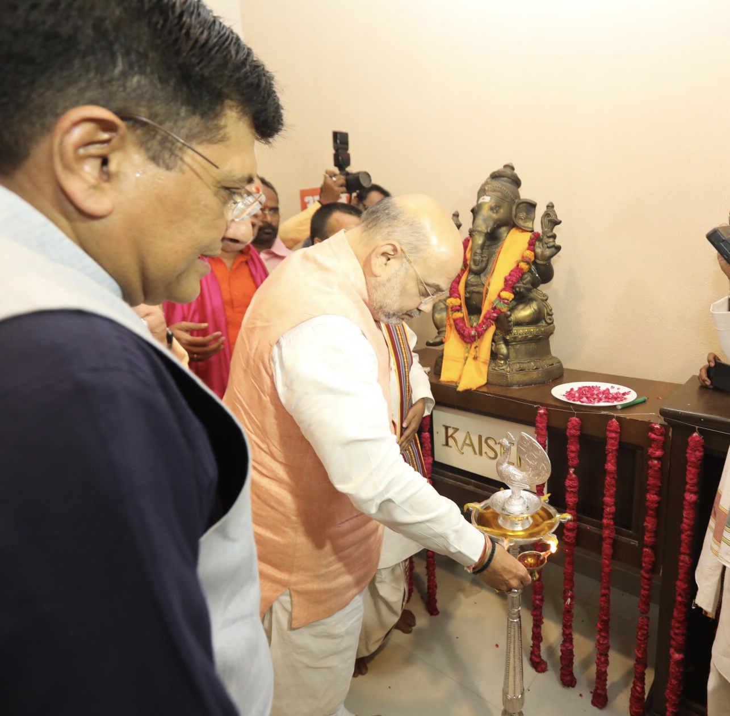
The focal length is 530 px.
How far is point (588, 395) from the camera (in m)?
1.812
